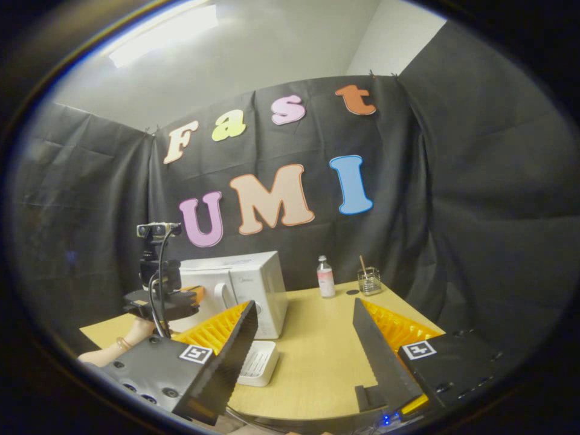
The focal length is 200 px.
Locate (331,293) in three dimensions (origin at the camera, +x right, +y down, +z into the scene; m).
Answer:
(0.165, 0.349, 0.720)

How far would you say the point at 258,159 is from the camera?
3.051 ft

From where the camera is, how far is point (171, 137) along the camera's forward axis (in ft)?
3.55

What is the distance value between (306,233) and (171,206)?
808 mm

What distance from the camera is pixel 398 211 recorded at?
2.658ft

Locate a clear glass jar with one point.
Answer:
(370, 280)

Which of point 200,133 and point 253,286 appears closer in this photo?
point 253,286

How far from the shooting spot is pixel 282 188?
0.90 meters

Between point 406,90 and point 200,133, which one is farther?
point 200,133

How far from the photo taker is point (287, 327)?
509 mm

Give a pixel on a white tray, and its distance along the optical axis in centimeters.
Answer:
[258,364], 28.0 centimeters

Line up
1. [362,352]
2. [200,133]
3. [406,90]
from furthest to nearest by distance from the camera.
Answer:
[200,133]
[406,90]
[362,352]

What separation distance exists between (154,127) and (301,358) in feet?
6.00

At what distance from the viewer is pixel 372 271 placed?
2.347 feet

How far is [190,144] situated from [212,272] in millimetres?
992

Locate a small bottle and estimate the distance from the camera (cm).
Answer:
[325,276], 72.6 cm

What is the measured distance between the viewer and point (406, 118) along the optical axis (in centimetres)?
75.8

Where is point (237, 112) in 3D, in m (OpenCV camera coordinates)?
(-0.329, -0.720, 0.994)

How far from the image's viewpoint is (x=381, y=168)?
83.3cm

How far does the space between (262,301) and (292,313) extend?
0.25 metres
